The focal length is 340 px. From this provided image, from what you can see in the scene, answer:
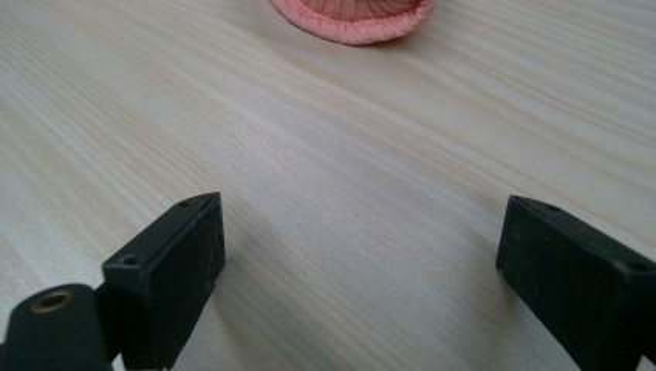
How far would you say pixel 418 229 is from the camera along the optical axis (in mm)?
108

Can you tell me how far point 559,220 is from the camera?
7.2 centimetres

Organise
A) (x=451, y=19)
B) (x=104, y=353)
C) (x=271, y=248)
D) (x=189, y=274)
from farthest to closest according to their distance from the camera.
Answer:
(x=451, y=19), (x=271, y=248), (x=189, y=274), (x=104, y=353)

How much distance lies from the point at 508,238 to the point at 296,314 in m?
0.06

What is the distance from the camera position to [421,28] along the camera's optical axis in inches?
6.09

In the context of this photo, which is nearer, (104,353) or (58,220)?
(104,353)

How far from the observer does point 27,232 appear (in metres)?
0.11

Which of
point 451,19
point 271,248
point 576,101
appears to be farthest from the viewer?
point 451,19

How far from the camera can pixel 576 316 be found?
0.215 feet

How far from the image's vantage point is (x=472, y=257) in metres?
0.10

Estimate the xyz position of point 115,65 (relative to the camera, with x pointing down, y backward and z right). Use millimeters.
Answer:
(-51, -143, -91)

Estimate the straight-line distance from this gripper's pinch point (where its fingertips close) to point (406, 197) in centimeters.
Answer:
1.8

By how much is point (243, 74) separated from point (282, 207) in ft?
0.21

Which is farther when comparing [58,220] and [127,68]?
[127,68]

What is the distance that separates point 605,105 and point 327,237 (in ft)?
0.41

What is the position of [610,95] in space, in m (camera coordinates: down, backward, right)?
(-0.037, -0.136, 0.115)

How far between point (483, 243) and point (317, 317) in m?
0.06

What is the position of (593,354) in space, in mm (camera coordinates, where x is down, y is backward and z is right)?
(31, -61, 48)

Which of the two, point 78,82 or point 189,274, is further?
point 78,82

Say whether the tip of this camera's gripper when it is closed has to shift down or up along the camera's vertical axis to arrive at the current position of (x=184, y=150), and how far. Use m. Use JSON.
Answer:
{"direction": "up", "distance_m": 0.019}

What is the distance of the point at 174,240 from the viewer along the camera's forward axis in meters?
0.06

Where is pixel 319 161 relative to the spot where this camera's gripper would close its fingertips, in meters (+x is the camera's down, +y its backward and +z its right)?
(-0.015, -0.008, -0.012)

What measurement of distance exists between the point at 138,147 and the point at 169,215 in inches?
2.54

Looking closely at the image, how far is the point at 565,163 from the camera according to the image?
120 mm

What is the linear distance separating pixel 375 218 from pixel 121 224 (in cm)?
8.2

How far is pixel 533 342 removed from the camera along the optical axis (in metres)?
0.09

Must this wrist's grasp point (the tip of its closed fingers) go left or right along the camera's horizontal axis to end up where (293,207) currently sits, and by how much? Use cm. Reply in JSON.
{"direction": "left", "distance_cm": 2.0}
